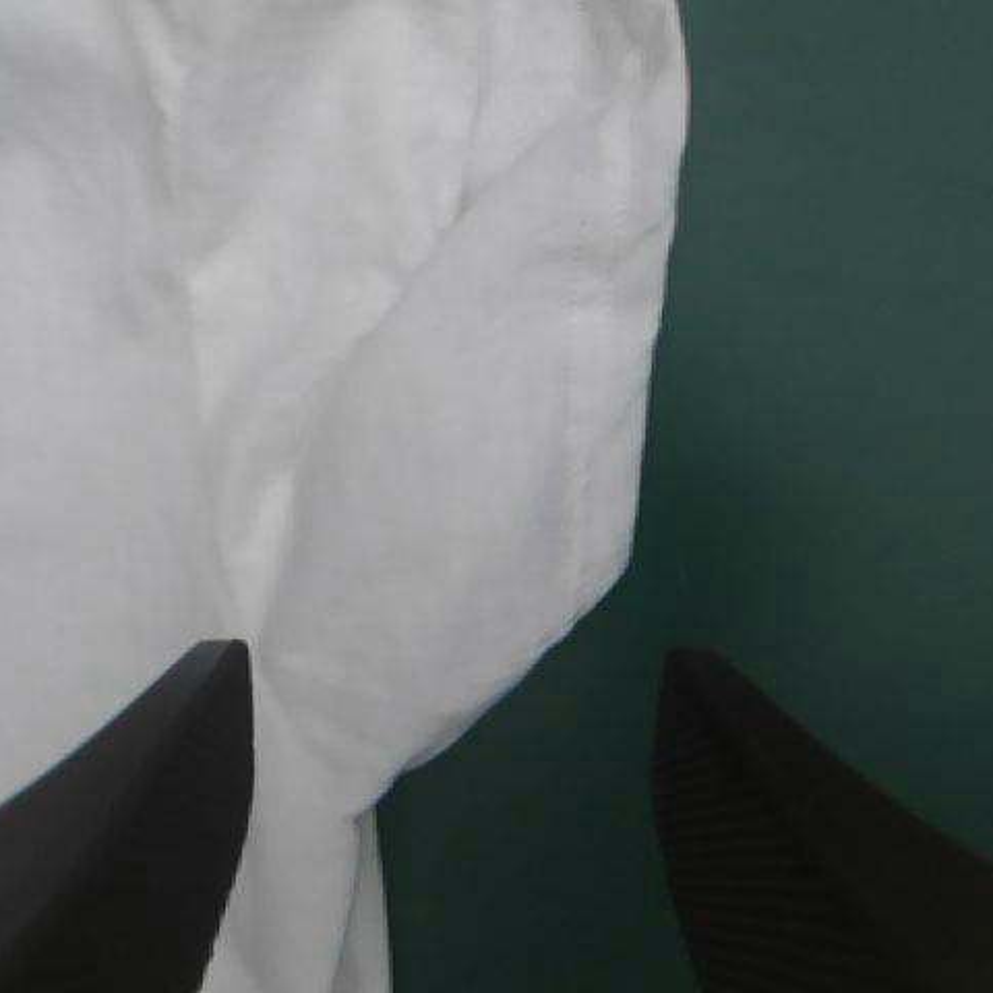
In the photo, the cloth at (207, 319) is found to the left of the gripper.
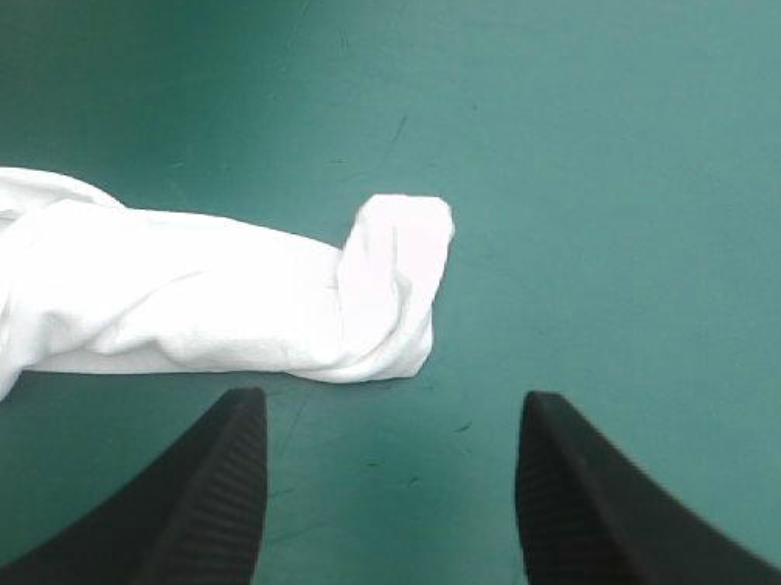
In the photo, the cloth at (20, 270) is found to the left of the gripper.
